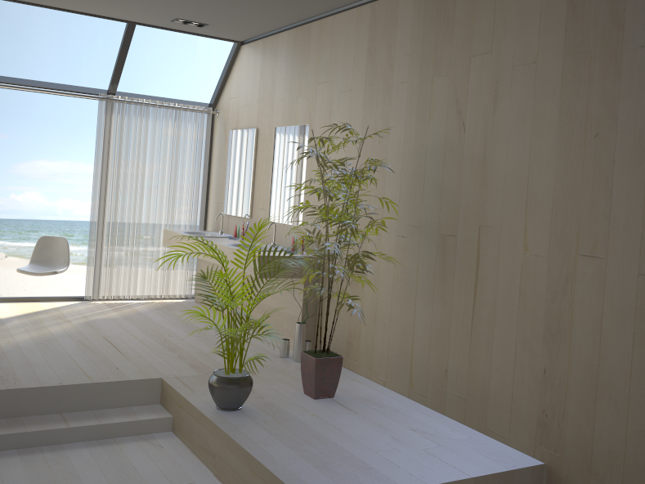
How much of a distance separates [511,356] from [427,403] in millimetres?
825

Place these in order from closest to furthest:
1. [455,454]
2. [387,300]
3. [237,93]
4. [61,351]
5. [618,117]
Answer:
[618,117]
[455,454]
[387,300]
[61,351]
[237,93]

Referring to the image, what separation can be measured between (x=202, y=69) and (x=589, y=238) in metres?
15.2

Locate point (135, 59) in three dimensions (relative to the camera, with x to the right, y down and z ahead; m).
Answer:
(-4.44, -4.34, 17.11)

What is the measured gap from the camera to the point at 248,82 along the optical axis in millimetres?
7184

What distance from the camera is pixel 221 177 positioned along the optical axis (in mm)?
7718

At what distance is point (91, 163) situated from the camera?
17061 millimetres

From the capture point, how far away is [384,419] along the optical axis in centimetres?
429

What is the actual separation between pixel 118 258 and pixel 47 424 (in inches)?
131

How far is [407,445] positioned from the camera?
3877 millimetres

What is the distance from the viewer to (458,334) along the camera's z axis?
4.34 meters

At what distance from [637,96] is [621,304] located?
0.97 metres

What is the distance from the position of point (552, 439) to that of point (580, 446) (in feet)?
0.58

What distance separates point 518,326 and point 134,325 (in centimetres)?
372

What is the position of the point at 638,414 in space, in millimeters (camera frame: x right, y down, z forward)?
(1424, 777, 3258)

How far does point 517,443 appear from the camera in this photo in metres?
3.91

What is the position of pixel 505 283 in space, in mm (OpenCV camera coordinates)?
(1016, 228, 4000)

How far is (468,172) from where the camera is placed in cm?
429

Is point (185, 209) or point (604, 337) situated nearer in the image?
point (604, 337)

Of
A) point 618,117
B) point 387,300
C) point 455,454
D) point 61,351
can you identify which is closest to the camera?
point 618,117

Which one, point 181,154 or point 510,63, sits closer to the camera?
point 510,63

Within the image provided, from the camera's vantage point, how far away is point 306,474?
3405mm

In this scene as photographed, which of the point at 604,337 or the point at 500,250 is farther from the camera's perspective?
the point at 500,250
